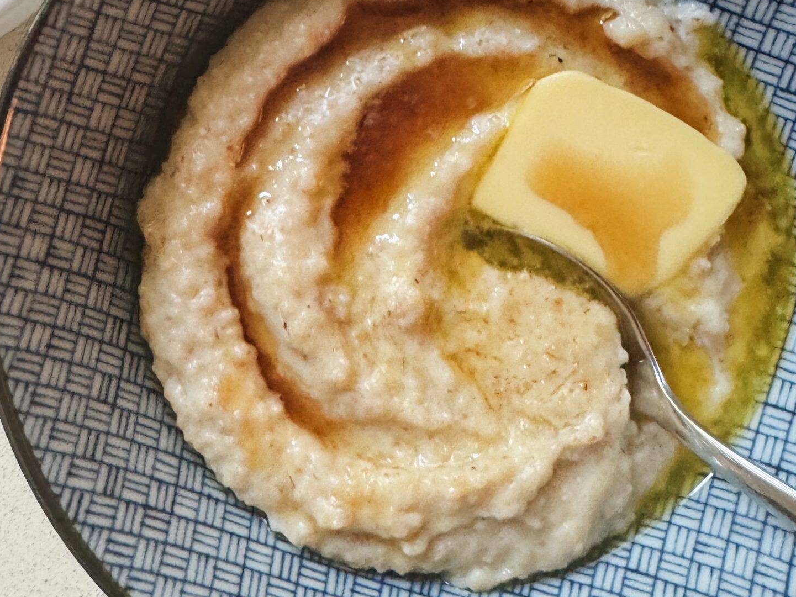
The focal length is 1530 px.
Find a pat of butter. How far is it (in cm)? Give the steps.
Position in the image: (609, 178)
Edges: (502, 142), (722, 221)
Apparent size = sqrt((722 - 502)^2 + (221 - 142)^2) = 234 px
True size: about 3.6 cm
Depth = focal length * true size / apparent size = 1530 * 3.6 / 234 = 23.5 cm
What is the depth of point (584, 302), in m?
0.24
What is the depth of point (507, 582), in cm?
23.9
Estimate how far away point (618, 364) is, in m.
0.24
